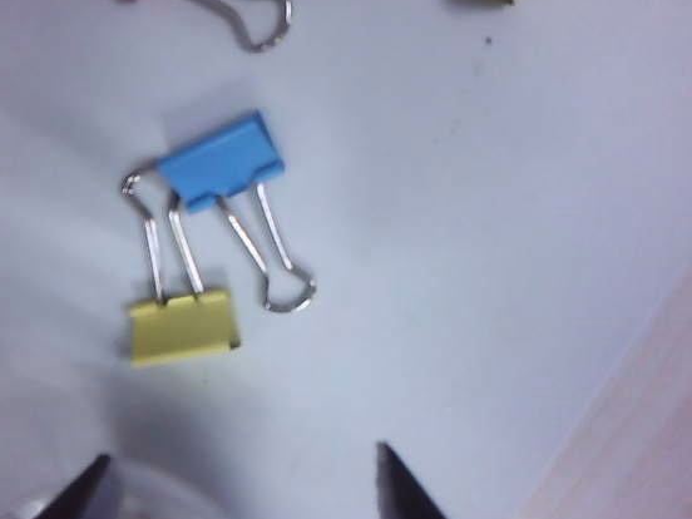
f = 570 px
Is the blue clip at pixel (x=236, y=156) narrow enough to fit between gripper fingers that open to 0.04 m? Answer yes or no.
yes
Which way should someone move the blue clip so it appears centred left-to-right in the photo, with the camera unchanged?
right
